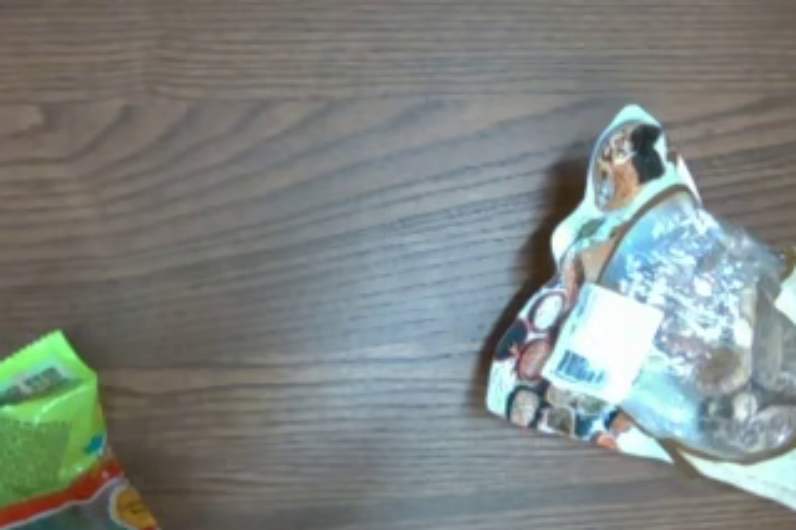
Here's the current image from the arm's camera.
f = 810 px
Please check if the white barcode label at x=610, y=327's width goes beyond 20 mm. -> yes
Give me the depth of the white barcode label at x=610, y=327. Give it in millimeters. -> 363 mm
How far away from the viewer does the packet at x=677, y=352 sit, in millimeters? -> 366 mm
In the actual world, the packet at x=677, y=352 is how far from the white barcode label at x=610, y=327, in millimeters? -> 33 mm
